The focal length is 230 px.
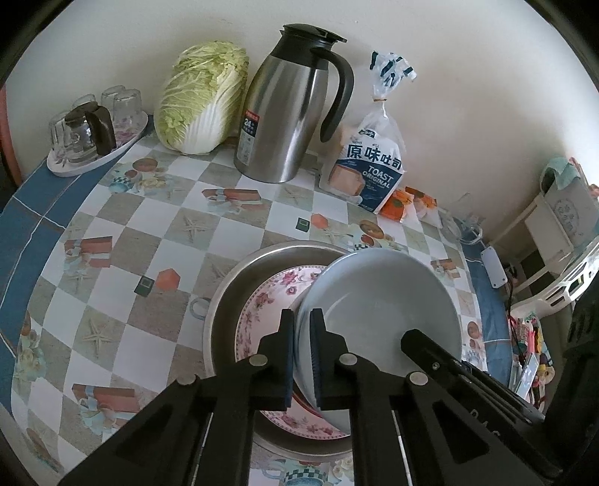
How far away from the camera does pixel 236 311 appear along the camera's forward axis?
0.651 ft

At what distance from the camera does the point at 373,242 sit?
1.272ft

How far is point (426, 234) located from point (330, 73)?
1.318 ft

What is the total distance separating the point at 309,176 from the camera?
17.16 inches

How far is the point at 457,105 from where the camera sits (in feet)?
1.087

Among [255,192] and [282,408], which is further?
[255,192]

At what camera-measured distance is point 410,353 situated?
0.132 m

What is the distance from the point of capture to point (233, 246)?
0.298 m

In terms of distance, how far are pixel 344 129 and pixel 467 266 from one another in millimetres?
435

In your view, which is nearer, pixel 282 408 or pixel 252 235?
pixel 282 408

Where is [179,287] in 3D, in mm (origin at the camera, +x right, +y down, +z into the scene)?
(-142, 36, 245)

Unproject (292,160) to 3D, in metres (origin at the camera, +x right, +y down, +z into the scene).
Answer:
(-0.010, -0.167, 0.374)

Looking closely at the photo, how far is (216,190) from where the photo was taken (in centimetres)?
34.2

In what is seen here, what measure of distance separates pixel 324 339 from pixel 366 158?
329 mm

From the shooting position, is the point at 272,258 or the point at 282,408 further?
the point at 272,258

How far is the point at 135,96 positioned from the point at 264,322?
0.523 m

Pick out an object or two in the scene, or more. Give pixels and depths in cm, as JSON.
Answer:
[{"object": "toast bag", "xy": [371, 157], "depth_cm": 33.7}, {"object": "white bowl", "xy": [382, 310], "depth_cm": 15.5}, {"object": "wide steel basin", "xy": [240, 277], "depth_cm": 21.7}, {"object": "pink floral plate", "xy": [270, 303], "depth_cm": 22.9}, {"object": "steel thermos jug", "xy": [288, 108], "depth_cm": 28.8}, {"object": "napa cabbage", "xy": [202, 97], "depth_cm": 25.7}]

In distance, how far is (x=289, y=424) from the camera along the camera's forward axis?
0.517 ft
